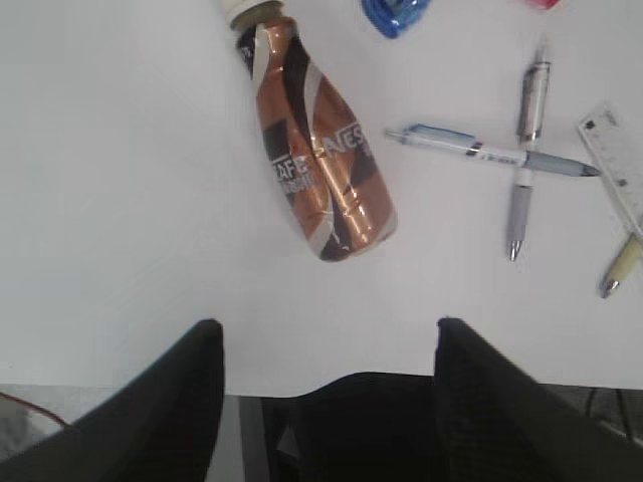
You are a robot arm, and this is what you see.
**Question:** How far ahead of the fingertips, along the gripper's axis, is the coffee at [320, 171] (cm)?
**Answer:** 16.3 centimetres

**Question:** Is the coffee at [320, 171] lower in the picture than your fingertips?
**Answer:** no

